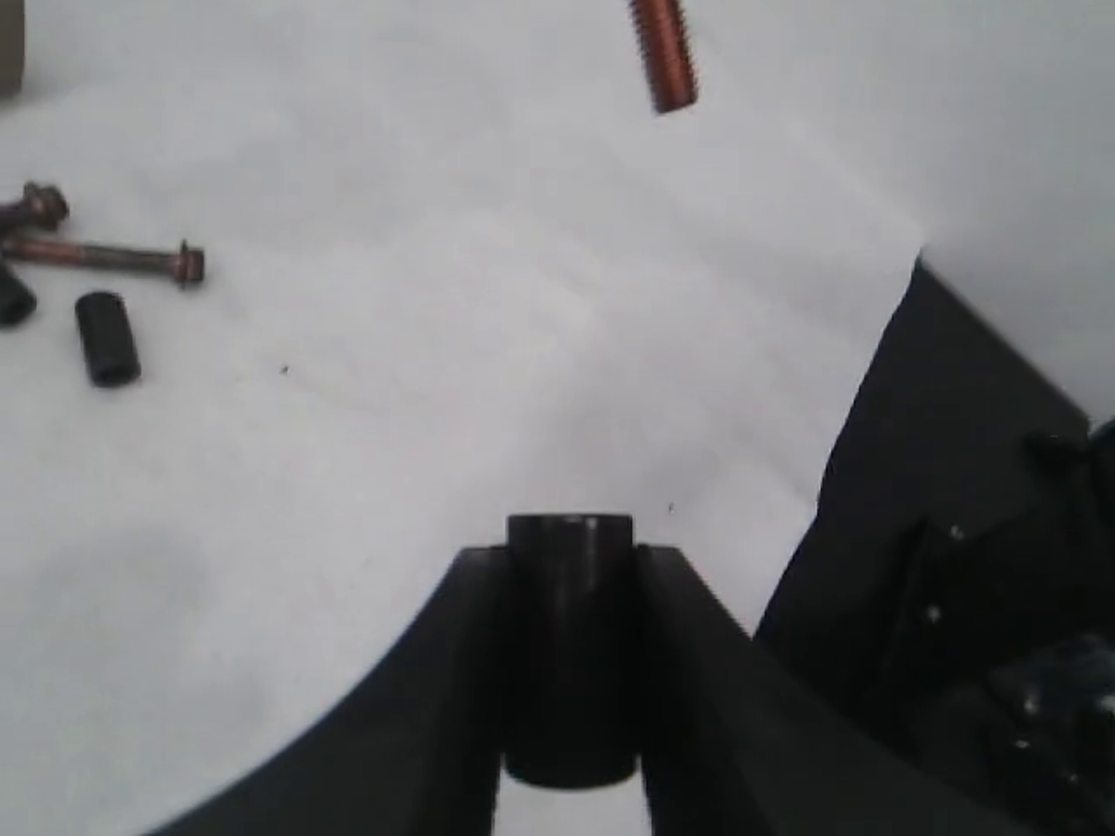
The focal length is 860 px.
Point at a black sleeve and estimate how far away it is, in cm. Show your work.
Location: (570, 699)
Edge pixels: (570, 789), (572, 514)
Apparent size = √((572 - 570)² + (789 - 514)²) = 275 px
Real size ≈ 3.2 cm
Distance = focal length × real size / apparent size = 860 × 3.2 / 275 = 10.0 cm
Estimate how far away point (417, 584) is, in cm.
36.1
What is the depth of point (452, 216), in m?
0.490
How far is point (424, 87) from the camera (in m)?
0.539
